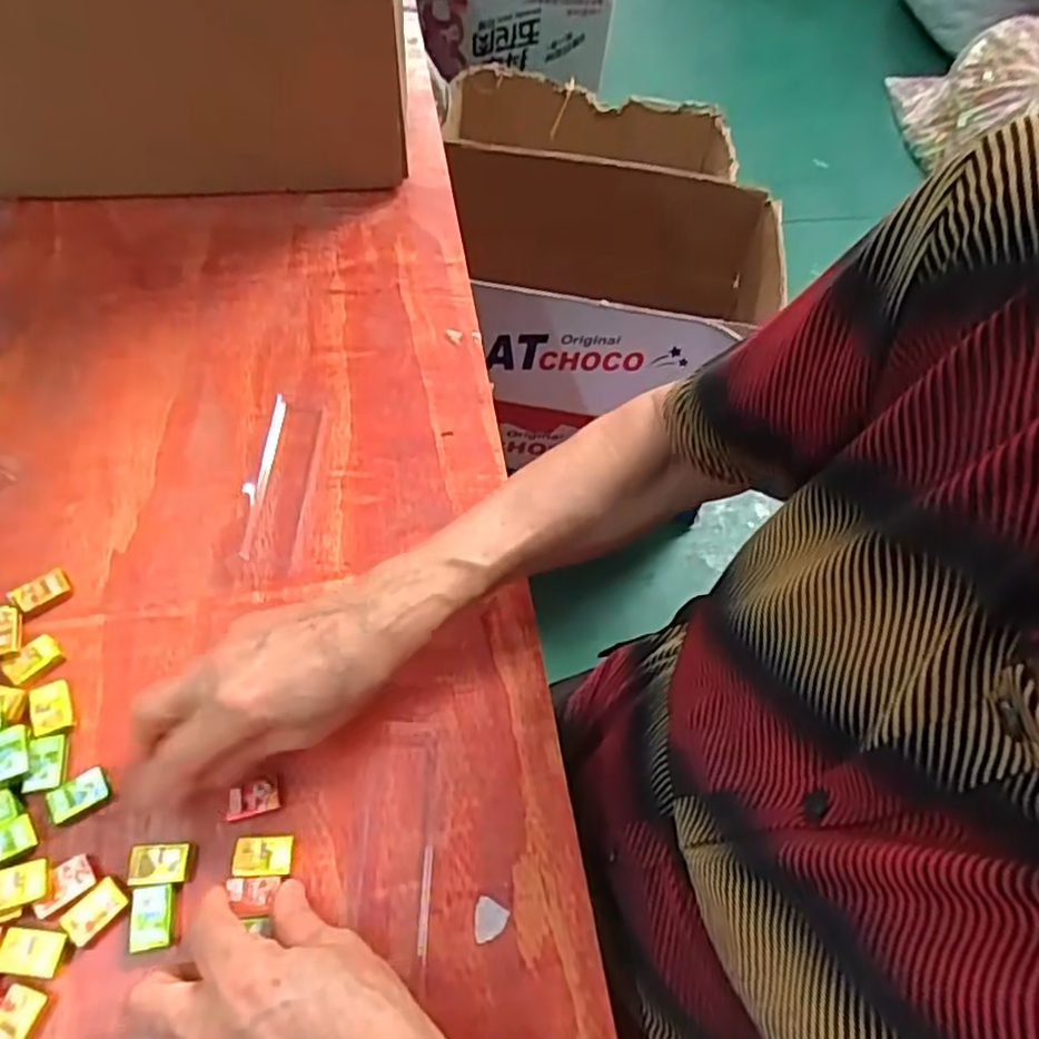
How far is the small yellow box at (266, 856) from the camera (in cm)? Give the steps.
Edge pixels: (232, 857), (292, 856)
Real size ≈ 2.9 cm
Size in pixels = √((292 − 232)² + (857 − 856)²) = 60 px
Focal length ≈ 740 px
Depth = focal length × real size / size in pixels = 740 × 2.9 / 60 = 35.8 cm
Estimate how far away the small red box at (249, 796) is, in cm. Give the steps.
Edge pixels: (225, 813), (280, 797)
Real size ≈ 2.8 cm
Size in pixels = √((280 − 225)² + (813 − 797)²) = 57 px
Depth = focal length × real size / size in pixels = 740 × 2.8 / 57 = 36.4 cm
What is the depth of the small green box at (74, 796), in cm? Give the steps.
Edge pixels: (48, 813), (108, 779)
Real size ≈ 3.3 cm
Size in pixels = √((108 − 48)² + (813 − 779)²) = 69 px
Depth = focal length × real size / size in pixels = 740 × 3.3 / 69 = 35.4 cm
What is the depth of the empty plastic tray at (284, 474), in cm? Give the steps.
Edge pixels: (295, 402), (255, 572)
Real size ≈ 10.9 cm
Size in pixels = √((295 − 255)² + (572 − 402)²) = 175 px
Depth = focal length × real size / size in pixels = 740 × 10.9 / 175 = 46.1 cm
